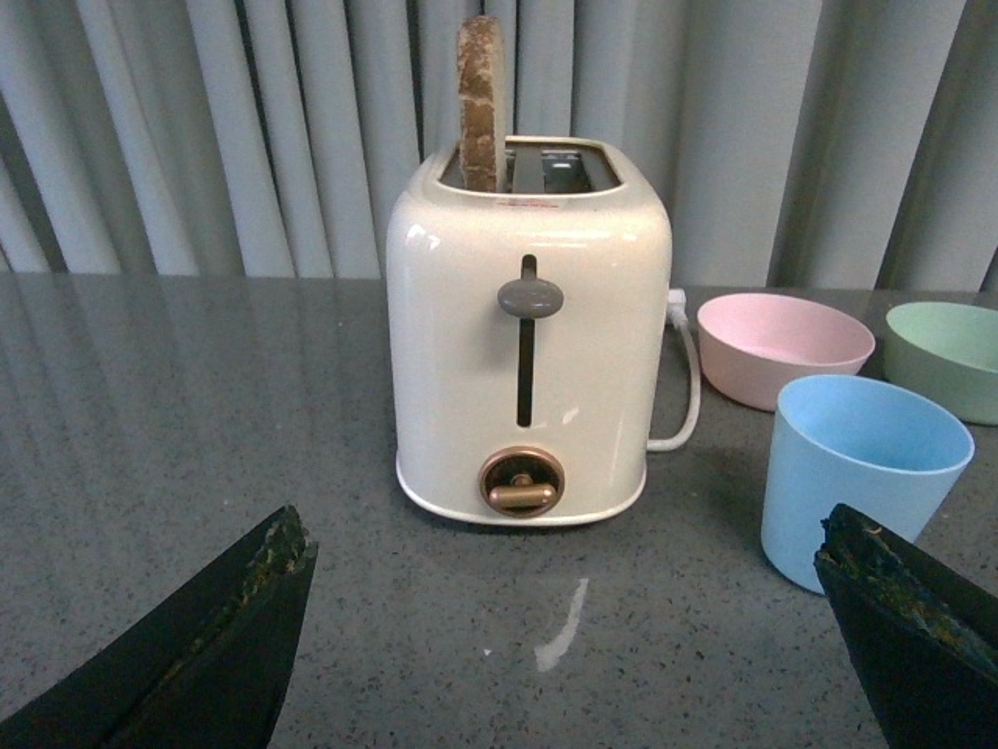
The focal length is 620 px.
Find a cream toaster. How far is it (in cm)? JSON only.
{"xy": [527, 289], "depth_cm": 22.8}
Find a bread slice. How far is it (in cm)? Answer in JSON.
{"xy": [479, 38], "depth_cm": 29.7}
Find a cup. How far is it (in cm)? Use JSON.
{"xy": [861, 443], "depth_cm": 30.5}
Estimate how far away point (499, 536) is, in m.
0.321
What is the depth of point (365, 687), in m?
0.245
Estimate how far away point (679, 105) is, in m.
0.590
